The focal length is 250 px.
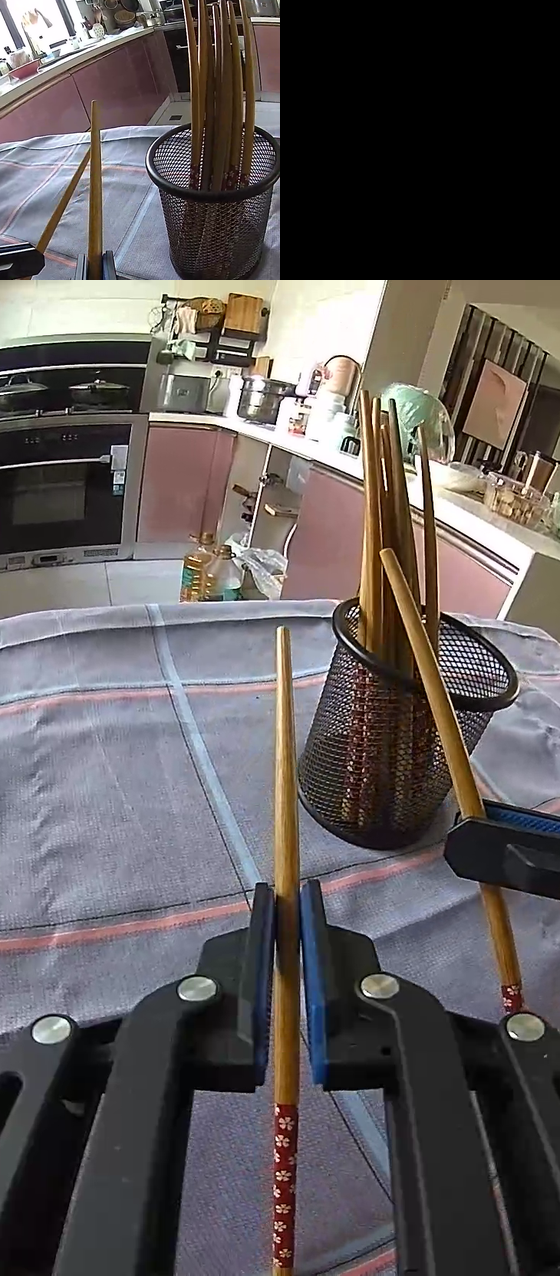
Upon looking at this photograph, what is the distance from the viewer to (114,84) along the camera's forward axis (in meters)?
1.586

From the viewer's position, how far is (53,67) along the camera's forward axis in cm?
110.0

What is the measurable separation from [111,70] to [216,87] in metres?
1.441

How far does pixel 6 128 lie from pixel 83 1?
1.922m

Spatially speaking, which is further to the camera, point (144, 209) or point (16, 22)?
point (16, 22)

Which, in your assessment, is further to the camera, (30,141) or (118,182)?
(30,141)

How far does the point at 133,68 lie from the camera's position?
73.53 inches

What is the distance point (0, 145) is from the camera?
0.545 meters

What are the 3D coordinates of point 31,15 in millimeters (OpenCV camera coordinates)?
(-641, -852, 1394)

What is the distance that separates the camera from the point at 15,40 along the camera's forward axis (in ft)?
5.414

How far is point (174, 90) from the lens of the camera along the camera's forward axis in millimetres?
2520

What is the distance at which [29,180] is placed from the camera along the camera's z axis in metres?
0.366

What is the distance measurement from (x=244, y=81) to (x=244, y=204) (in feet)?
0.324

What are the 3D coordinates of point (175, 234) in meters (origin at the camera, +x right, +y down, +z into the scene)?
(0.025, 0.061, 0.159)

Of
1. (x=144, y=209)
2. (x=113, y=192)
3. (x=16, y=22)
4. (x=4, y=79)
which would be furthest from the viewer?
(x=16, y=22)

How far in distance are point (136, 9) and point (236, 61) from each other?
286.1cm

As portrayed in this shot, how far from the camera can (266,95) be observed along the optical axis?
2.173 m

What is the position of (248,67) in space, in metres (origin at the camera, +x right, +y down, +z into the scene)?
(0.082, -0.057, 0.172)

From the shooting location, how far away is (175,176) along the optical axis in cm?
17.8

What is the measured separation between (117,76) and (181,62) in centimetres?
96.3

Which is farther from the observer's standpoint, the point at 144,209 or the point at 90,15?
the point at 90,15

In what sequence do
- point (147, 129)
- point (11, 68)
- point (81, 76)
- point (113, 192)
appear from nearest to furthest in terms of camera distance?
point (113, 192) → point (147, 129) → point (81, 76) → point (11, 68)

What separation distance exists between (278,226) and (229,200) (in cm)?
12.0
